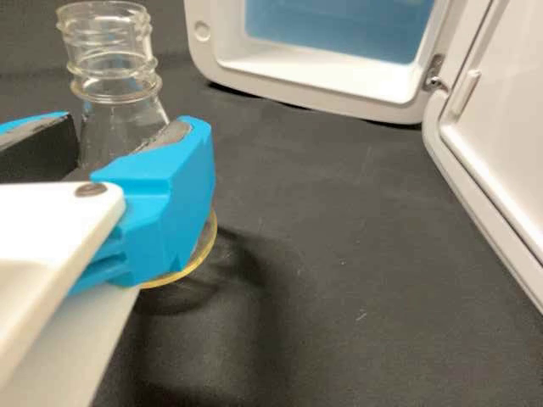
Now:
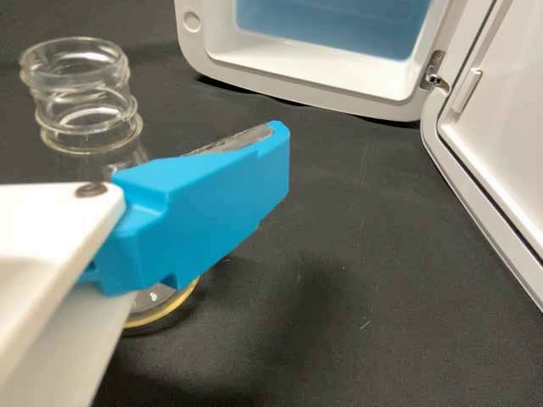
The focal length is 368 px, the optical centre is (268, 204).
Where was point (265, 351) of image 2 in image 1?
[263, 339]
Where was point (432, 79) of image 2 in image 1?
[433, 82]
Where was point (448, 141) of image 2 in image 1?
[448, 142]
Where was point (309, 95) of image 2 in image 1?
[314, 99]
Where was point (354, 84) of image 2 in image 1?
[358, 88]
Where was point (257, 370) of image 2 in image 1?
[256, 357]
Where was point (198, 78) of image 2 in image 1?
[208, 84]
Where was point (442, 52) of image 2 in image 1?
[442, 56]
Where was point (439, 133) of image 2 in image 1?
[439, 134]
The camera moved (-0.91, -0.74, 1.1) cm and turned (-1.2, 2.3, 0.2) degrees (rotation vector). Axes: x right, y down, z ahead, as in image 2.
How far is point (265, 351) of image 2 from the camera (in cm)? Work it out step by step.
Match in image 1: (263, 339)
Lens distortion: small
Without the rotation = (263, 339) rotated by (1.2, -2.3, -0.2) degrees = (249, 331)
Shift in y = 331 - 351 = -20 px
Pixels from centre = 331 - 204 = 127 px
Depth = (focal length * move down - pixels from centre * move ahead) / shift = (368 * (-0.74) - 127 * 1.1) / (-20) = (-272.32 - 139.7) / (-20) = -412.02 / (-20) = 20.6 cm
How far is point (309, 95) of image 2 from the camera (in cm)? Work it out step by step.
Match in image 1: (314, 99)
Lens distortion: small
Without the rotation = (314, 99) rotated by (1.2, -2.3, -0.2) degrees = (299, 91)
Shift in x = 299 - 309 = -10 px
Pixels from centre = 299 - 268 = 31 px
Depth = (focal length * move right - pixels from centre * move ahead) / shift = (368 * (-0.91) - 31 * 1.1) / (-10) = (-334.88 - 34.1) / (-10) = -368.98 / (-10) = 36.9 cm
